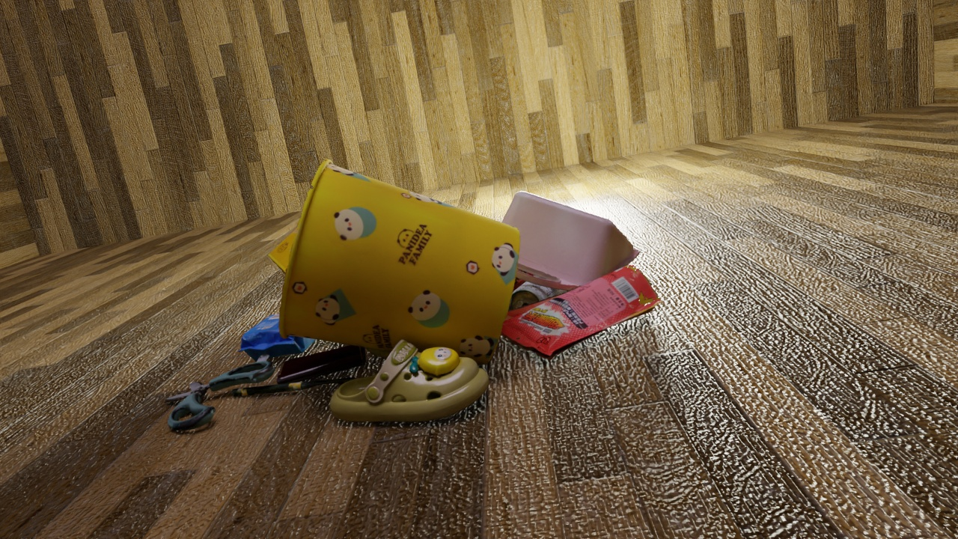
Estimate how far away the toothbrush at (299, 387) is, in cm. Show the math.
Edges: (231, 393), (351, 379)
True size across the view ≈ 15.9 cm
Apparent size = √((351 − 231)² + (393 − 379)²) = 121 px
Focal length ≈ 690 px
Distance from the camera = focal length × true size ÷ apparent size = 690 × 15.9 ÷ 121 = 90.7 cm
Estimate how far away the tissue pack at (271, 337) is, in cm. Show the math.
Edges: (240, 340), (314, 340)
True size across the view ≈ 11.6 cm
Apparent size = 314 − 240 = 74 px
Distance from the camera = focal length × true size ÷ apparent size = 690 × 11.6 ÷ 74 = 108.2 cm
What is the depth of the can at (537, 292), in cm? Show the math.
Edges: (517, 280), (566, 291)
True size across the view ≈ 7.8 cm
Apparent size = √((566 − 517)² + (291 − 280)²) = 50 px
Distance from the camera = focal length × true size ÷ apparent size = 690 × 7.8 ÷ 50 = 107.6 cm
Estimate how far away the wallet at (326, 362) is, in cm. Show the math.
Edges: (278, 374), (366, 352)
True size across the view ≈ 12.9 cm
Apparent size = √((366 − 278)² + (374 − 352)²) = 91 px
Distance from the camera = focal length × true size ÷ apparent size = 690 × 12.9 ÷ 91 = 97.8 cm
